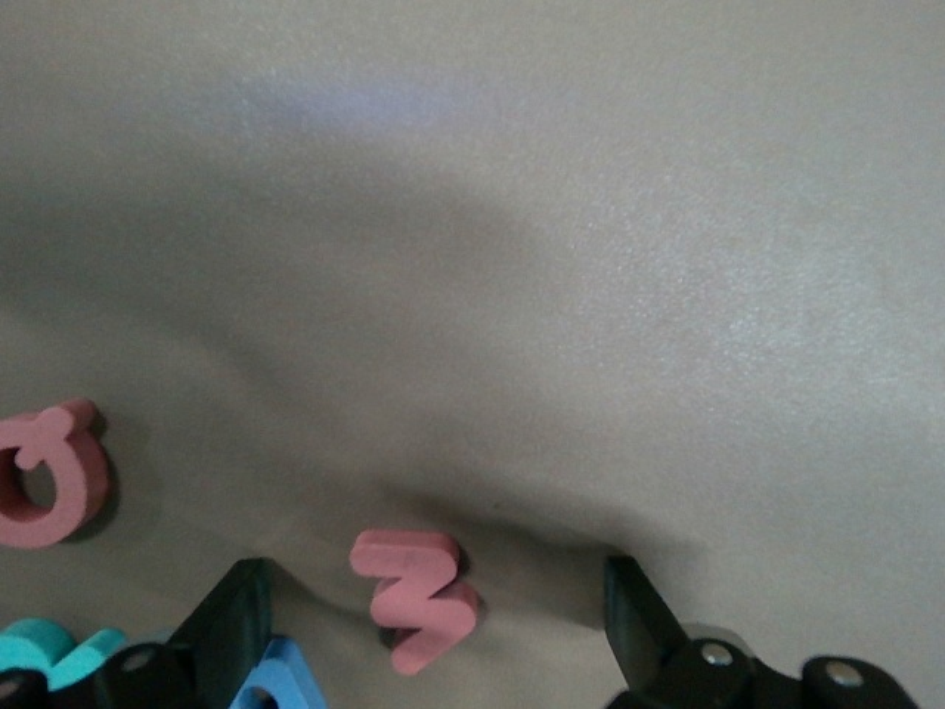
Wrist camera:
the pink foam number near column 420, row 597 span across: 1in
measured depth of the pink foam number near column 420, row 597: 5in
